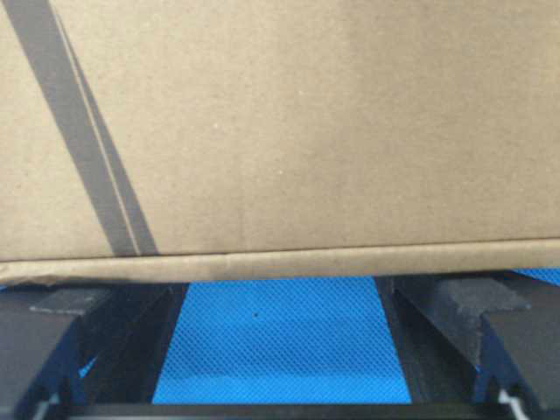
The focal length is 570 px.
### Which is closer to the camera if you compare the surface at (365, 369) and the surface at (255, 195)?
the surface at (255, 195)

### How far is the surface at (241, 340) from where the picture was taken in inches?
7.4 inches

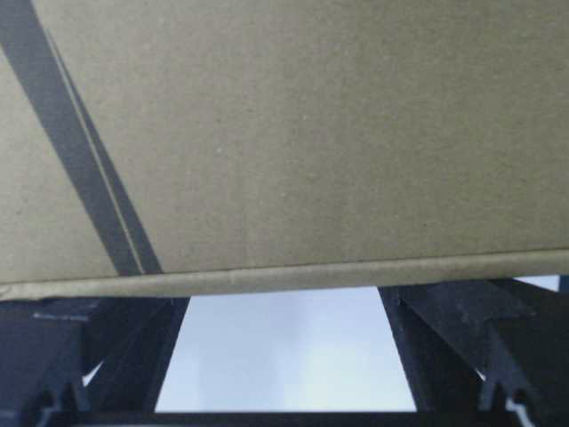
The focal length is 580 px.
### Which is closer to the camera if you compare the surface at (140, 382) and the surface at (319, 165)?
the surface at (319, 165)

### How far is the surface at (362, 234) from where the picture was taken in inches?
3.8 inches

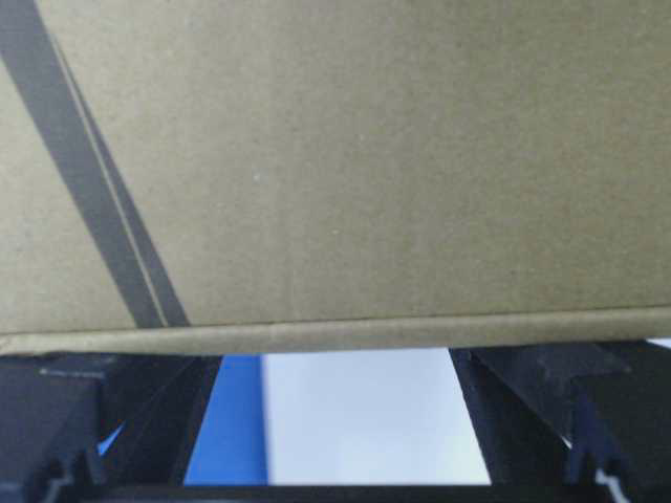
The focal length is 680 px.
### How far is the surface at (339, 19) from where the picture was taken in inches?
3.2 inches

